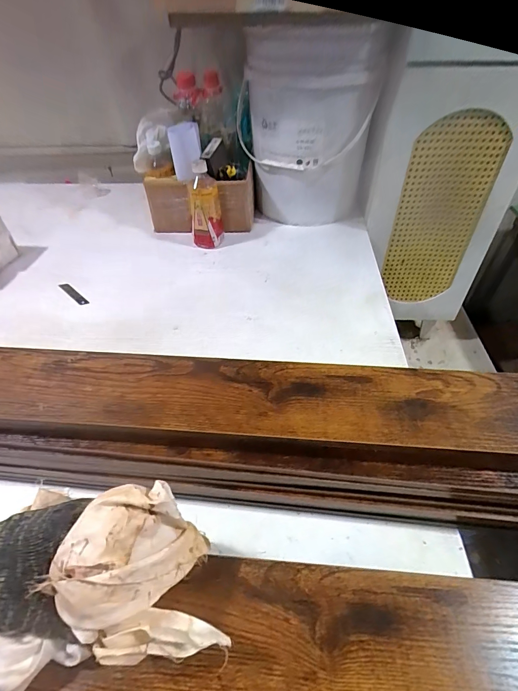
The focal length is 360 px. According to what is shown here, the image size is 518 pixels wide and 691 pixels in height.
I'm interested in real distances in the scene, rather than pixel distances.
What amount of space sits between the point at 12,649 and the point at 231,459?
21.0 centimetres

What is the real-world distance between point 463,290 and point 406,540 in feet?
2.521

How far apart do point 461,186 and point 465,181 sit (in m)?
0.012

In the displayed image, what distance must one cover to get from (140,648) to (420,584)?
0.203 meters

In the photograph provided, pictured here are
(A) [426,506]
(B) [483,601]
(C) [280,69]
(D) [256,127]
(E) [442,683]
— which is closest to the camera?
(E) [442,683]

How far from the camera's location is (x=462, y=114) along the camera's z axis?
685mm

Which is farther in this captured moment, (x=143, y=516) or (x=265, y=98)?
(x=265, y=98)

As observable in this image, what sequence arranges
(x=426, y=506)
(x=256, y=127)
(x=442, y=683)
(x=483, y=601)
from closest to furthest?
1. (x=442, y=683)
2. (x=483, y=601)
3. (x=426, y=506)
4. (x=256, y=127)

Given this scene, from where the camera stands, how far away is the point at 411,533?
410 millimetres

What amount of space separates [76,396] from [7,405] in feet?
0.233

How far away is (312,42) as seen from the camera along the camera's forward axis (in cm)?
62.2

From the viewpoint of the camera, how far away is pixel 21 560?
23.6cm

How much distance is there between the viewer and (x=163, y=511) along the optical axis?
0.242 meters

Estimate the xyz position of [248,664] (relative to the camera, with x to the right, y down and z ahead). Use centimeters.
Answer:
(-0.7, 21.9, 24.5)

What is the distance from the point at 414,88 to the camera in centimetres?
67.2

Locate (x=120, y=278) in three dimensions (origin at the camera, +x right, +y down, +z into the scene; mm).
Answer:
(-307, -148, 788)

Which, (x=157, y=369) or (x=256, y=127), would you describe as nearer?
(x=157, y=369)

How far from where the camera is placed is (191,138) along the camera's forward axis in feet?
2.544

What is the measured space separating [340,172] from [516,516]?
71.8cm

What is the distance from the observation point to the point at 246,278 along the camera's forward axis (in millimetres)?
752

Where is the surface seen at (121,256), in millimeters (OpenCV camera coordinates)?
(-329, -214, 854)

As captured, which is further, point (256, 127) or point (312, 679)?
point (256, 127)

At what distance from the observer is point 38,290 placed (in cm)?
75.9
